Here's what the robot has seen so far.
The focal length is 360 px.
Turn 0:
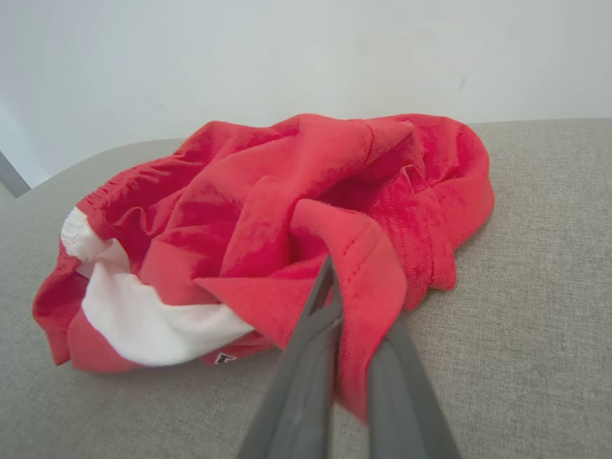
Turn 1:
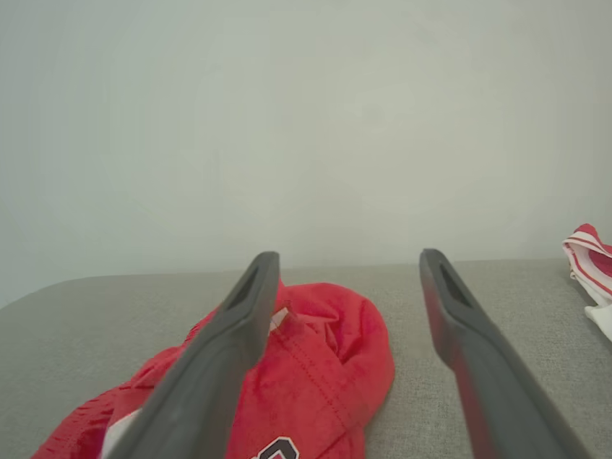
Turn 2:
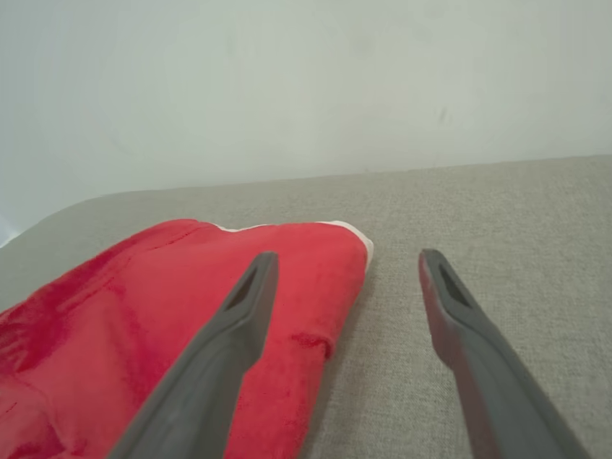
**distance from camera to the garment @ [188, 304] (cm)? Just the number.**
19.4

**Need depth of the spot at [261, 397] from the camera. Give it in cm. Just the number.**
15.0

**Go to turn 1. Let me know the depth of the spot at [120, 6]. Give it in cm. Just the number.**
59.7

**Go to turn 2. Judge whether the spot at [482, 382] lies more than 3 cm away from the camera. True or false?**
true

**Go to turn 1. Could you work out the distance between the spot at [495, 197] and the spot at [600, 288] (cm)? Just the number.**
25.9

